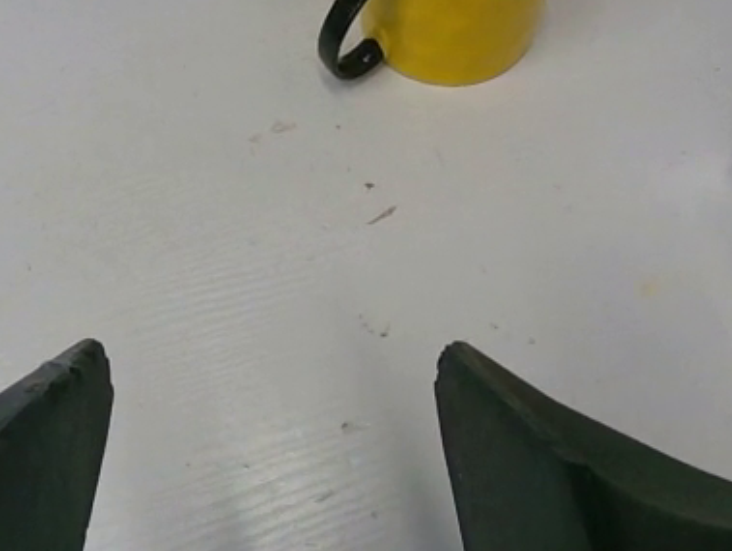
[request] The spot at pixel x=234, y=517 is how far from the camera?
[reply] 298 millimeters.
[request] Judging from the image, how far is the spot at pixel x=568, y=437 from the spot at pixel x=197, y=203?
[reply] Looks like 275 millimeters.
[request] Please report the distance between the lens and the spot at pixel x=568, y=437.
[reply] Its depth is about 99 millimeters.
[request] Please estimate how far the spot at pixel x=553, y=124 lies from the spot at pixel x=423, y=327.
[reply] ~121 millimeters
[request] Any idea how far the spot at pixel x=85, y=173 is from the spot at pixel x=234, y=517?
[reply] Roughly 177 millimeters.
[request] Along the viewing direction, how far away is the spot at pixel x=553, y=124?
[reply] It's about 371 millimeters away.
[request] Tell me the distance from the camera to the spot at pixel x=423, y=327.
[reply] 331 millimeters.
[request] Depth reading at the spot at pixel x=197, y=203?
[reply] 348 millimeters.
